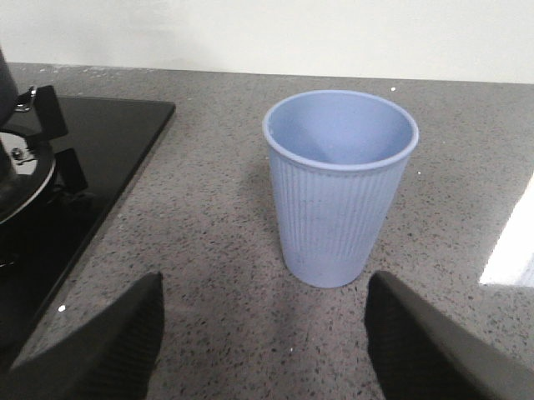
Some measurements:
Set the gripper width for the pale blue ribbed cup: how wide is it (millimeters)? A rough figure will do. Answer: 70 mm.
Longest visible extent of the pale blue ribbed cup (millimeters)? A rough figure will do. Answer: 114 mm.
